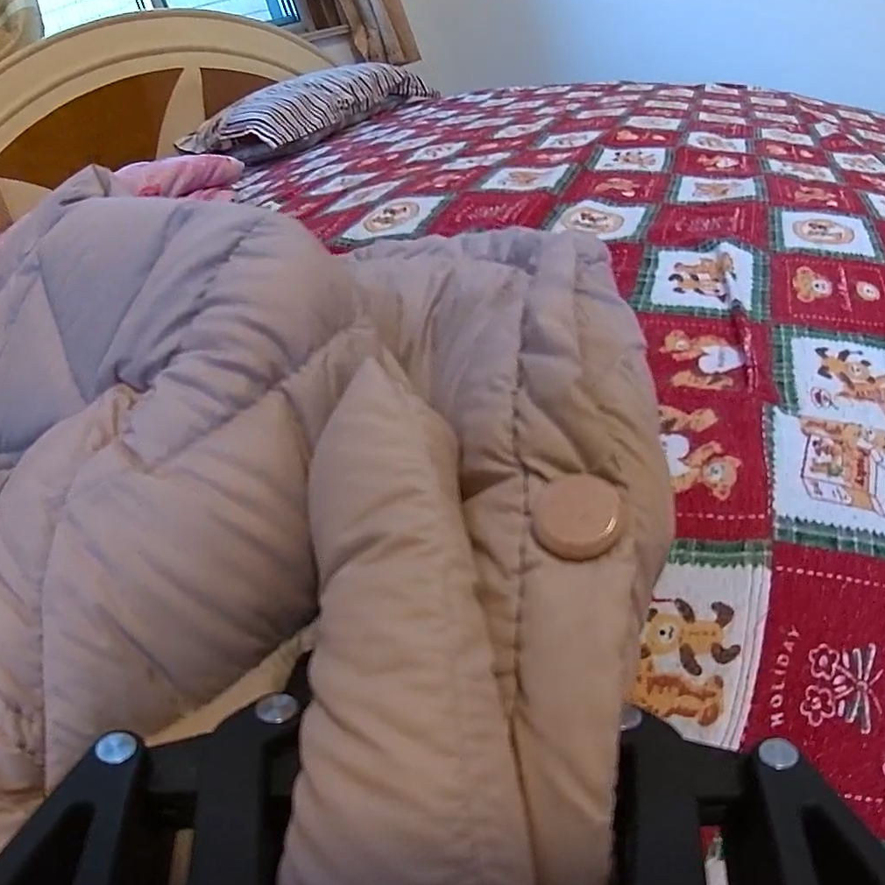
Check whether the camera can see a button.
Yes.
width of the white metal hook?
This image doesn't seem to have a white metal hook in it.
